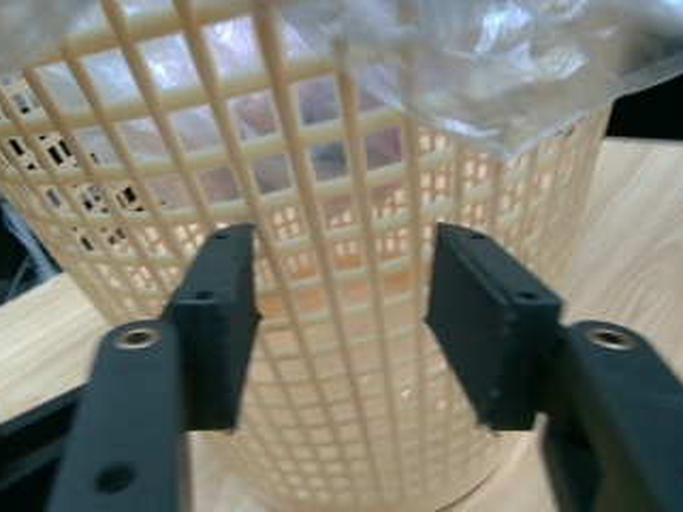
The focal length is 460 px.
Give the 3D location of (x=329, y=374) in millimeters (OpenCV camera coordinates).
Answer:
(-4, 37, 143)

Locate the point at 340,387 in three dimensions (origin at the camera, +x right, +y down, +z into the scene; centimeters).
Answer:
(-0.1, 4.4, 15.7)

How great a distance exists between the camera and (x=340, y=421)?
0.164 metres

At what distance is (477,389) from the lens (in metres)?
0.085

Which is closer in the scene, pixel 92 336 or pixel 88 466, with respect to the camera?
pixel 88 466

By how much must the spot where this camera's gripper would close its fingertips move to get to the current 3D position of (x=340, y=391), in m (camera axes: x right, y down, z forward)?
(-0.002, 0.040, 0.045)

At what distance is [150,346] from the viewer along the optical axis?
0.067m

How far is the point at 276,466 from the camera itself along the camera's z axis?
18.9 cm

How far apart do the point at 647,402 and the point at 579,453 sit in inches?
0.63

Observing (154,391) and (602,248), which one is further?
(602,248)

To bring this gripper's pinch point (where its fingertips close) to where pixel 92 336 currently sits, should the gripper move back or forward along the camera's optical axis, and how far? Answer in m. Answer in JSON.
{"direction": "forward", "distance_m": 0.260}

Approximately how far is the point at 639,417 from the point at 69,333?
42.5 cm

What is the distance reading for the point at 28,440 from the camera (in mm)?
61

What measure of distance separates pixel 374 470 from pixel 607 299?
0.214 meters

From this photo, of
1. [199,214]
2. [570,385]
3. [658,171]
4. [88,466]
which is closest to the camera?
[88,466]

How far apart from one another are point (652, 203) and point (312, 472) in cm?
36.7

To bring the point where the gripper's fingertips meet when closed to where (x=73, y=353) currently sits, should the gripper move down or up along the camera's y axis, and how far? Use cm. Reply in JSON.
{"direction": "down", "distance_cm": 7.2}

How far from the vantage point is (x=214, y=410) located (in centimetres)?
8.0

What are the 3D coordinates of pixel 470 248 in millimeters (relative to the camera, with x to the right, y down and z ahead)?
(25, -1, 93)

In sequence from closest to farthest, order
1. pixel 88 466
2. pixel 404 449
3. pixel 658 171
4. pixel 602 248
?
1. pixel 88 466
2. pixel 404 449
3. pixel 602 248
4. pixel 658 171

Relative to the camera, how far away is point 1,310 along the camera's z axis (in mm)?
435

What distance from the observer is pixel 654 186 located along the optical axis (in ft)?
1.390

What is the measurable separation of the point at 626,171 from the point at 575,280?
0.187m

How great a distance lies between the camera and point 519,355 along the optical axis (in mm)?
78

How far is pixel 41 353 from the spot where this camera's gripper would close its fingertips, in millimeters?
363

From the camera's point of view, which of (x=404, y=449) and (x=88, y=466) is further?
(x=404, y=449)
